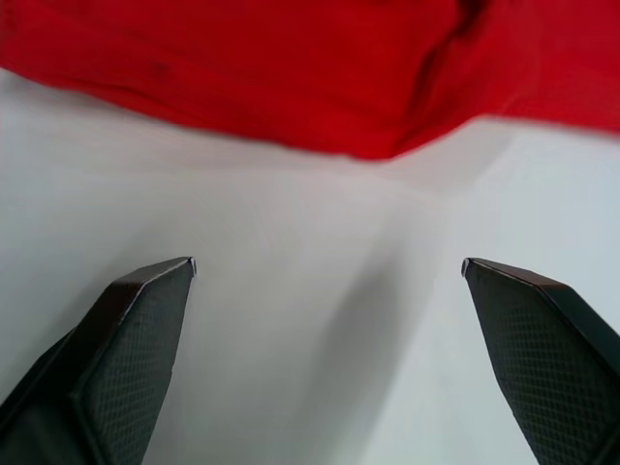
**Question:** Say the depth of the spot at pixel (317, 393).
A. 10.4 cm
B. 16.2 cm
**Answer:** A

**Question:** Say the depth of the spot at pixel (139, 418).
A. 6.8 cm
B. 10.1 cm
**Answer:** A

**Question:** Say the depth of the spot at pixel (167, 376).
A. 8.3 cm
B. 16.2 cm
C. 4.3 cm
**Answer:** A

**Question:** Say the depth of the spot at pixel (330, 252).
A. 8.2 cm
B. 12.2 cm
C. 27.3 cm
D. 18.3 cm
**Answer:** B

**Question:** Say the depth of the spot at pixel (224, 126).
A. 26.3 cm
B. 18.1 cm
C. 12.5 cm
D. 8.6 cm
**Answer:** C

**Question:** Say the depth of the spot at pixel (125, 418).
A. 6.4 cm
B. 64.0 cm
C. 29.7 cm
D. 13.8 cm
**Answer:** A

